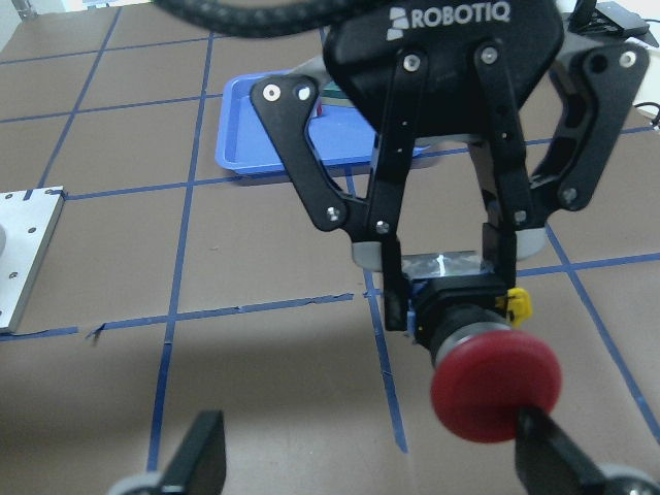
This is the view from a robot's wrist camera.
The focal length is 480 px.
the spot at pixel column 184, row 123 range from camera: 83 centimetres.
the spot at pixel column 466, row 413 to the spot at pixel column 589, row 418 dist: 39 centimetres.
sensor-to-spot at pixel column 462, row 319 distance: 15 centimetres.
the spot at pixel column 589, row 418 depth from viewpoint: 46 centimetres.
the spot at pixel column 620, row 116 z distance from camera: 17 centimetres.
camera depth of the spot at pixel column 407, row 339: 52 centimetres.
